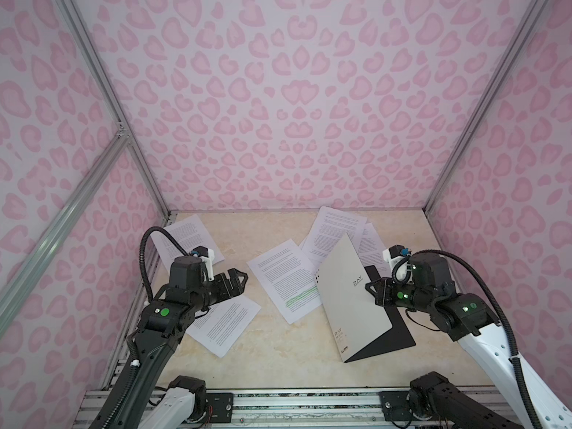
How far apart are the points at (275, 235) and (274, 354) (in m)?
0.478
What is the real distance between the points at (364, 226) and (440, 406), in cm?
70.3
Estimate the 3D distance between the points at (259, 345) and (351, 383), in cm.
29.2
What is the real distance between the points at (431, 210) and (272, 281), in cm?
80.3
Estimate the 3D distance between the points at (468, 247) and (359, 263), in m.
0.545
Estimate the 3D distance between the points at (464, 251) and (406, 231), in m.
0.222
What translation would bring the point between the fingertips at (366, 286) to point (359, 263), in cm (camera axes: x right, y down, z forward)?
-0.9, -5.9, 2.8
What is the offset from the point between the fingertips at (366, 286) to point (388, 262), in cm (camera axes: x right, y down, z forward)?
3.2, -7.2, -7.2
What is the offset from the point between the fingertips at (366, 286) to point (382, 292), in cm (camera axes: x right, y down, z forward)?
0.5, -0.8, -10.8
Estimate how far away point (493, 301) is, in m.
0.504
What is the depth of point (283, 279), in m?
1.009
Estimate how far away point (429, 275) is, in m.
0.546
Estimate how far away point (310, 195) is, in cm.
121.3
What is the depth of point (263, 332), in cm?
88.7
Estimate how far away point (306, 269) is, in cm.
103.4
